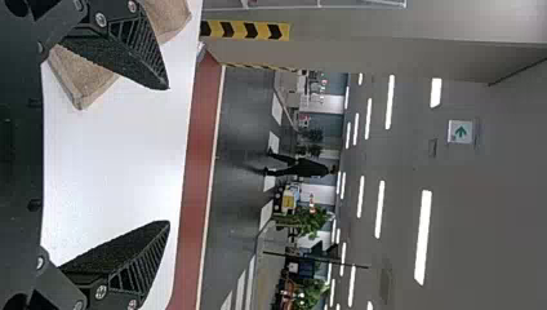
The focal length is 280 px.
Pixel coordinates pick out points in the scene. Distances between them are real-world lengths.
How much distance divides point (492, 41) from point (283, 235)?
8.742m

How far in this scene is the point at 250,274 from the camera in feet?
19.278

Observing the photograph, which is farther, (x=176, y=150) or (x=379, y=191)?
(x=379, y=191)

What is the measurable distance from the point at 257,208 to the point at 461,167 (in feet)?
13.279

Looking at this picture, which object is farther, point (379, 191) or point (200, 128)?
point (379, 191)

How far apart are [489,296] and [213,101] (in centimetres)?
313.3

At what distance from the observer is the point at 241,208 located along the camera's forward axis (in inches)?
186.53

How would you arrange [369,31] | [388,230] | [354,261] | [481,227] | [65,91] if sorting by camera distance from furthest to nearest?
[354,261] > [388,230] > [481,227] > [369,31] > [65,91]

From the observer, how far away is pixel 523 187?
214.0 centimetres

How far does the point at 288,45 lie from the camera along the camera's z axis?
2316 mm

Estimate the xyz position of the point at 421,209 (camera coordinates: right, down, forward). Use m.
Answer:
(2.068, 0.808, 4.018)

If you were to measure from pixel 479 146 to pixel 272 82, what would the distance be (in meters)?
4.716

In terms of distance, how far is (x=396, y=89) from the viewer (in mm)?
6024

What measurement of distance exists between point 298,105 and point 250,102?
4.533m

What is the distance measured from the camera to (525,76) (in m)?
2.220

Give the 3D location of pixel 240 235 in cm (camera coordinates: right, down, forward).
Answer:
(-63.3, 139.5, 477.1)

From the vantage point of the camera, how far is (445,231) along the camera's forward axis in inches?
127.12

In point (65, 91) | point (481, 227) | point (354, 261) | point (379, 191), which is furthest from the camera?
point (354, 261)

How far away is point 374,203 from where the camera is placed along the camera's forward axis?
6804 mm

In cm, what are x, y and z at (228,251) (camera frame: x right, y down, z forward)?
(-71.7, 143.2, 411.4)

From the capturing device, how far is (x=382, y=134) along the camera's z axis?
22.309 feet

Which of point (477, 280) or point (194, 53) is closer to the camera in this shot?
point (194, 53)

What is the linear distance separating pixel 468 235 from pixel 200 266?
280.2cm
